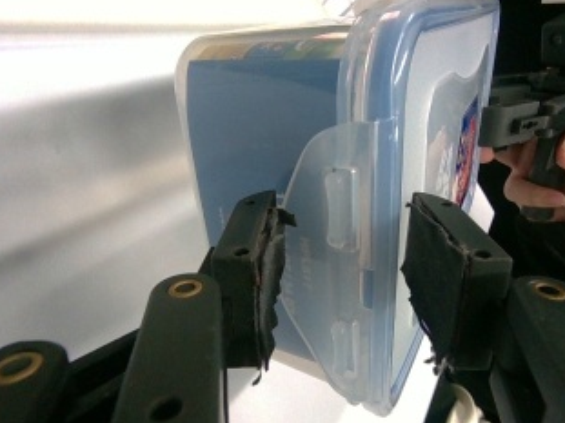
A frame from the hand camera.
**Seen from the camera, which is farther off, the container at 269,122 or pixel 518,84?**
That would be pixel 518,84.

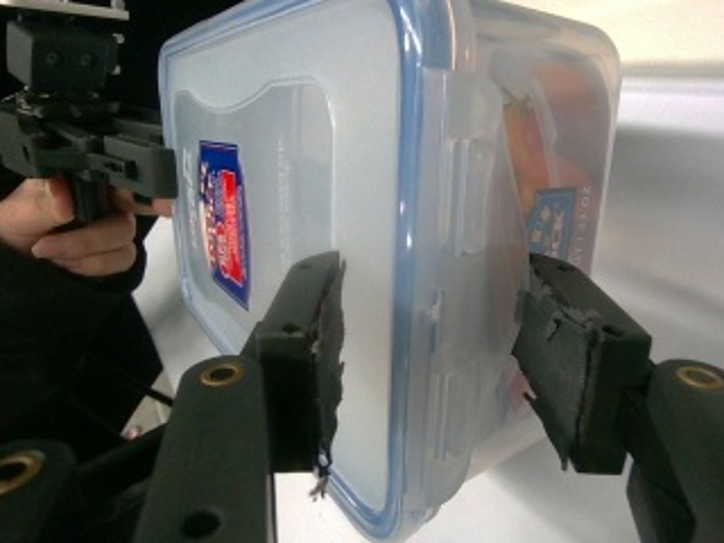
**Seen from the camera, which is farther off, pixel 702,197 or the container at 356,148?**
That would be pixel 702,197.

